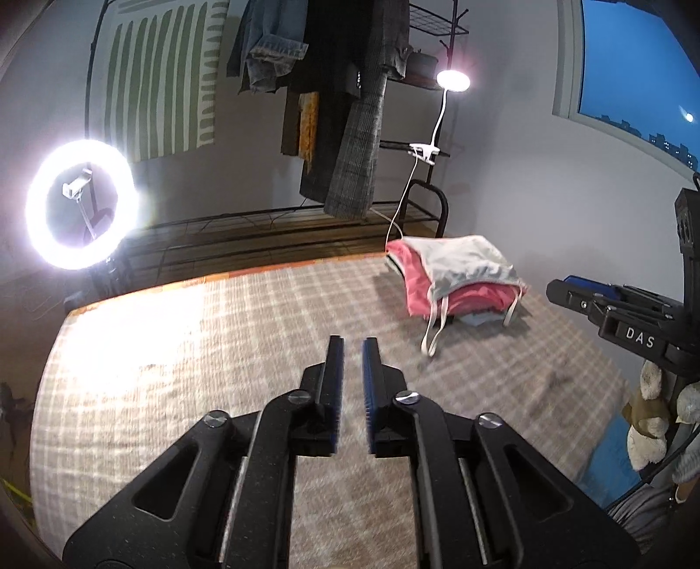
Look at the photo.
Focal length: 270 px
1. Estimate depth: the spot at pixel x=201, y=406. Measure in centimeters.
28.8 cm.
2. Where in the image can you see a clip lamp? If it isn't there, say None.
x=452, y=81
